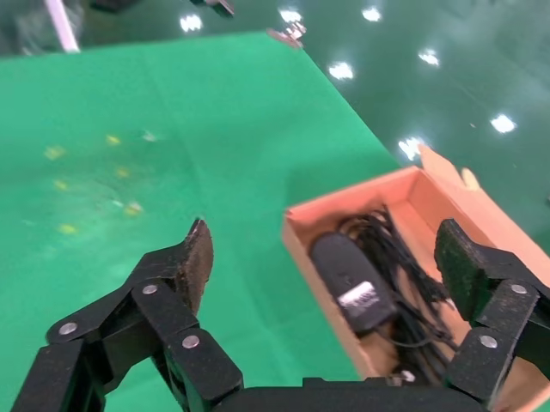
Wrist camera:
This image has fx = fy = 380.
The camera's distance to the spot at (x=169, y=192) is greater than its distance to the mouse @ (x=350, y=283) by 11 cm.
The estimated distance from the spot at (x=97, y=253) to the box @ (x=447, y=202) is 37 cm.
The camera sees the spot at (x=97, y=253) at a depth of 38 cm.
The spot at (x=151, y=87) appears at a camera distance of 57 cm.
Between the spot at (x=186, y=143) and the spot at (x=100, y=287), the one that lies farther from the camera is the spot at (x=186, y=143).
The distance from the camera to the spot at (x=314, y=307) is 37 cm.
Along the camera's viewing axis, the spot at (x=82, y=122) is 51 cm out.
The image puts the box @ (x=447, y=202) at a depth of 40 cm.
